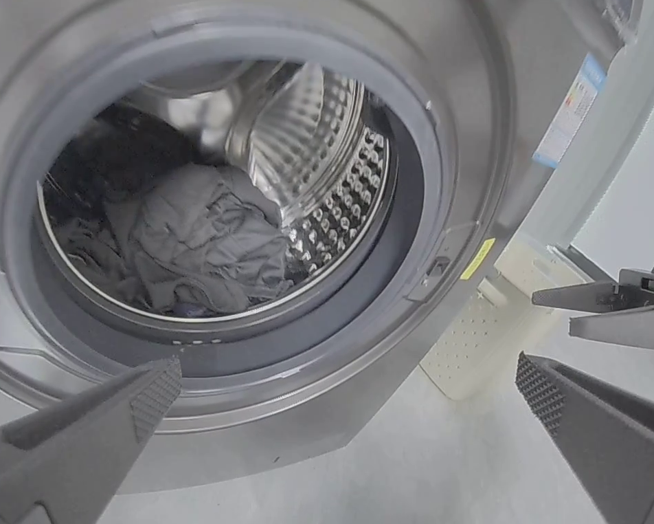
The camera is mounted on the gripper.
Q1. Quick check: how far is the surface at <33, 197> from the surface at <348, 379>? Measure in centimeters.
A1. 36.7 centimeters

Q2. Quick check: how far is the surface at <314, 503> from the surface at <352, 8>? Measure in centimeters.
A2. 67.4 centimeters

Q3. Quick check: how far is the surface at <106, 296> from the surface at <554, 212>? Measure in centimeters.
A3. 202.8 centimeters

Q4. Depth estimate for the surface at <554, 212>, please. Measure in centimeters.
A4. 171.1 centimeters

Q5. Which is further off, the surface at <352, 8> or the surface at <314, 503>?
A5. The surface at <314, 503>

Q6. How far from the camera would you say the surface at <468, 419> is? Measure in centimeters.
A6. 82.2 centimeters

